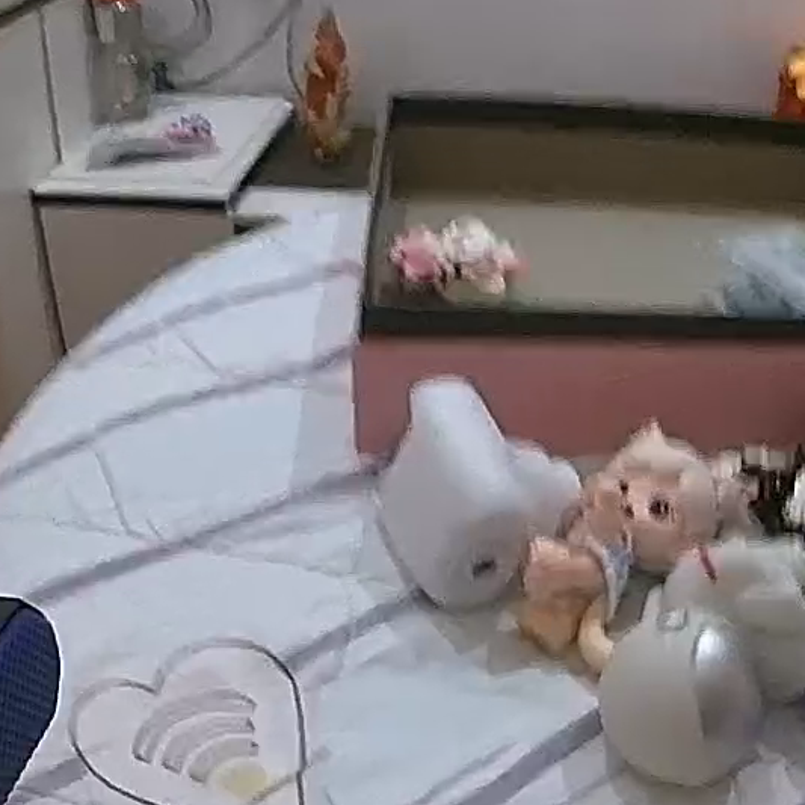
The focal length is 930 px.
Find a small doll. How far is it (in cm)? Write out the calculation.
Position in the image: (654, 502)
Opposite edges: (535, 642), (700, 453)
Span in pixels = √((700 - 535)² + (642 - 453)²) = 251 px
Real span ≈ 7.7 cm
Distance from the camera = focal length · real span / span in pixels = 930 · 7.7 / 251 = 28.5 cm
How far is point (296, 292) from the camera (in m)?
0.434
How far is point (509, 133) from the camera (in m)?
0.519
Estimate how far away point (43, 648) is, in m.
0.097
